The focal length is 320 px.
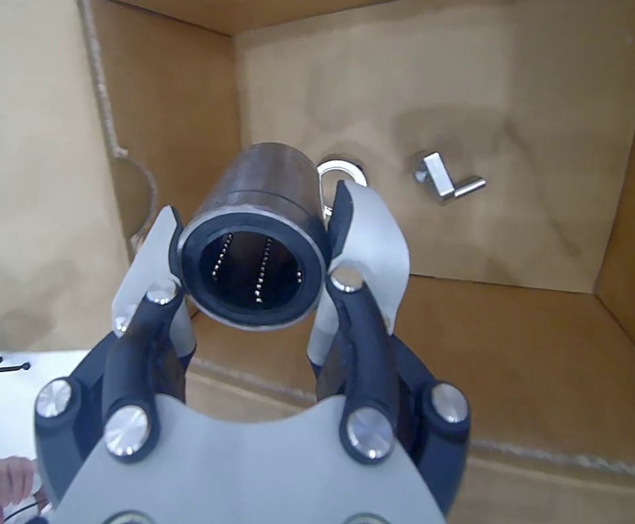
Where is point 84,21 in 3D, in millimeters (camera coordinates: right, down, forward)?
(-116, -120, 122)

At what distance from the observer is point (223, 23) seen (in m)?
0.204

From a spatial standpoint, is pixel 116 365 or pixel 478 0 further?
pixel 478 0

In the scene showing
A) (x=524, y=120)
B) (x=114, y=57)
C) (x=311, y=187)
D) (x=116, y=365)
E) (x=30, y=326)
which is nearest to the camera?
(x=116, y=365)

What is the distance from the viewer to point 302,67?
0.243 meters

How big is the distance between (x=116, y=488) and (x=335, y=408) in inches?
1.63

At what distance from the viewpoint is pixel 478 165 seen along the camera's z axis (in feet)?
0.813

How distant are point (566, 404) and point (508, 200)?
0.137m

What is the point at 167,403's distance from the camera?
6.4 cm

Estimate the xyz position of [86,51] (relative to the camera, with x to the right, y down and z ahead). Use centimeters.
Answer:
(-11.8, -10.7, 12.9)

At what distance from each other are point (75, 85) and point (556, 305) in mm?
352

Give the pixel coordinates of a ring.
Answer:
(340,169)

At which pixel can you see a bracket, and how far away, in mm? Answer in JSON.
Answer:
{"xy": [447, 181], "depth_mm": 238}

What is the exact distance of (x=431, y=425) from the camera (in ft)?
0.253

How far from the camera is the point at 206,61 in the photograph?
216mm

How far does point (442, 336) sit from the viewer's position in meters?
0.239

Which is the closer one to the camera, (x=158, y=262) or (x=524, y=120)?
(x=158, y=262)

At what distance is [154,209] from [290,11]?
6.77 inches

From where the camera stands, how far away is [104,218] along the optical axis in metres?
0.169
